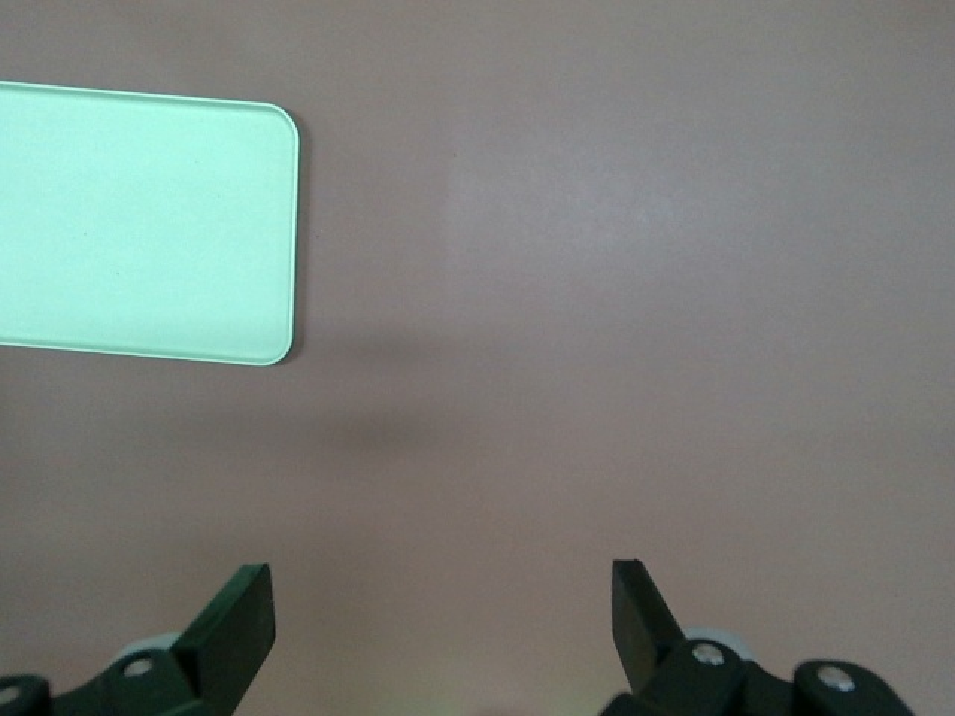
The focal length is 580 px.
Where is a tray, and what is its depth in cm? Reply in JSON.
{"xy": [146, 205], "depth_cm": 59.0}
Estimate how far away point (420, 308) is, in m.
0.606
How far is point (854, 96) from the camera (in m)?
0.560
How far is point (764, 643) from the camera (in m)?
0.663
